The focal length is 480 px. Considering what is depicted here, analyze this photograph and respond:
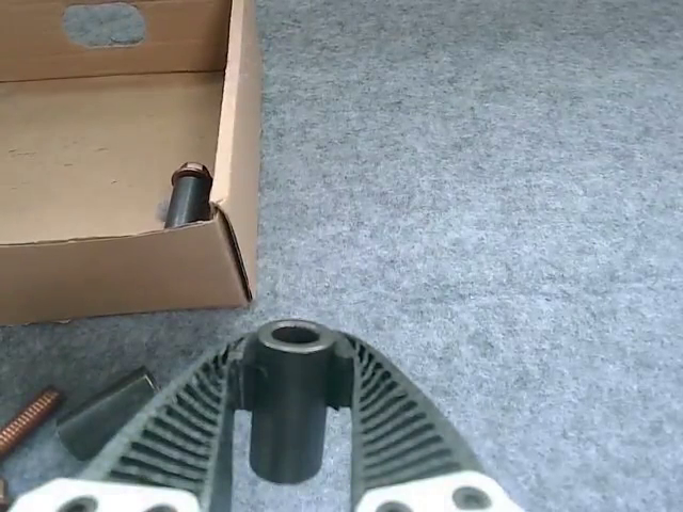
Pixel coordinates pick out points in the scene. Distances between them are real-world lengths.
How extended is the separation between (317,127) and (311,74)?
0.181 feet

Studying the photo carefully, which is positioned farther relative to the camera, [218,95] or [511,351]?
[218,95]

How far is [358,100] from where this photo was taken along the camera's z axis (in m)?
0.30

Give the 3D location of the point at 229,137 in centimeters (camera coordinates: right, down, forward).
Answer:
(-4.4, -4.5, 18.0)

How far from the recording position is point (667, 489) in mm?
167

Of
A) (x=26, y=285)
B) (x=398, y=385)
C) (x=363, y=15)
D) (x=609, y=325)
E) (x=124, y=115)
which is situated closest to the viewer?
(x=398, y=385)

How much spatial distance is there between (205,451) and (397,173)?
0.650 feet

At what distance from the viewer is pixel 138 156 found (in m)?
0.27

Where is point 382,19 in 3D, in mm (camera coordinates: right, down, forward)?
(25, -176, 358)

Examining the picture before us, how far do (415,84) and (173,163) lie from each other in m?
0.16

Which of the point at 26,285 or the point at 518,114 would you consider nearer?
the point at 26,285

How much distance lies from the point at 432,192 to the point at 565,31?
0.20 metres

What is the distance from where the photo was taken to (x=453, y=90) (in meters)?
0.31

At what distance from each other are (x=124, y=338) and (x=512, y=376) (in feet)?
0.53

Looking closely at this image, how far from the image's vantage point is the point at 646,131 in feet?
0.93

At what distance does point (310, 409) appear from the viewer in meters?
0.11

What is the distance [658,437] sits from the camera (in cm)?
17.8

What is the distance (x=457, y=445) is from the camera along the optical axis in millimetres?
86

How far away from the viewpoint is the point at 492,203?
24.7 centimetres

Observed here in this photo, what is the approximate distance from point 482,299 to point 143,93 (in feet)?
0.78

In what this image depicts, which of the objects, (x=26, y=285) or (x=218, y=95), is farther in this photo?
(x=218, y=95)

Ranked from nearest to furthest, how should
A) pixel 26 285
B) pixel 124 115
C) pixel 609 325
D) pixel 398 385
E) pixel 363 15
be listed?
pixel 398 385 → pixel 26 285 → pixel 609 325 → pixel 124 115 → pixel 363 15

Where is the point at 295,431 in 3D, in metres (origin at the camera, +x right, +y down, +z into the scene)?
(-0.013, 0.042, 0.115)
